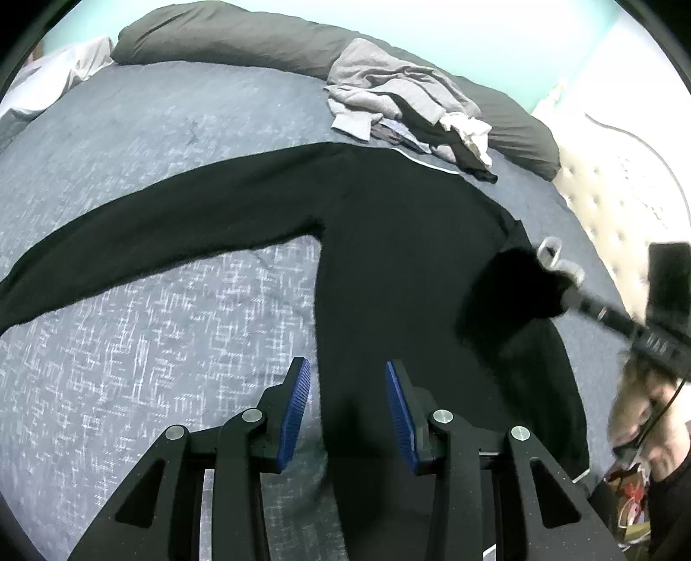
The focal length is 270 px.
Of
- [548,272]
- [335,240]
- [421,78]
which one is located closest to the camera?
[548,272]

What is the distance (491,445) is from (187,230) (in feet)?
0.864

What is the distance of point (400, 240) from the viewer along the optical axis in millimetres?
310

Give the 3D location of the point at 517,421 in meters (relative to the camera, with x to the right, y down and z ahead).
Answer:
(0.197, 0.149, 0.245)

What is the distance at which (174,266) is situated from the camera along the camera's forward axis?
199mm

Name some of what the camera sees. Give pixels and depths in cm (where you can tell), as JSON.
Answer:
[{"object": "long black trousers", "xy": [388, 224], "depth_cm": 31.6}, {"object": "dark grey pillows", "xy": [242, 38]}, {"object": "white drawstring", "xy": [551, 251]}, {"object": "grey-blue woven bedspread", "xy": [151, 345], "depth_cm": 16.3}]

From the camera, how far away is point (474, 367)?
0.261 metres

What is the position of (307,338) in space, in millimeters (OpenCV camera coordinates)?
(-35, 36, 220)

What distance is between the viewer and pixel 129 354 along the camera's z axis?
0.151 m

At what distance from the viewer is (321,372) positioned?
20.8 centimetres

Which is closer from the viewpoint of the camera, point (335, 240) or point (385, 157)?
point (335, 240)

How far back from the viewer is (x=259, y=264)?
23.4cm

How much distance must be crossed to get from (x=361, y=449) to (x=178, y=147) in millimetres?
407

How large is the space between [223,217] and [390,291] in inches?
7.09

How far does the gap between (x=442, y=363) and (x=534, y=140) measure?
41.84 inches

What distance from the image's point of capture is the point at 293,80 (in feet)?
1.643

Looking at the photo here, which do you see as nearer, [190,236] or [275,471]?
[275,471]

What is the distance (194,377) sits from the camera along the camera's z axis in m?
0.168
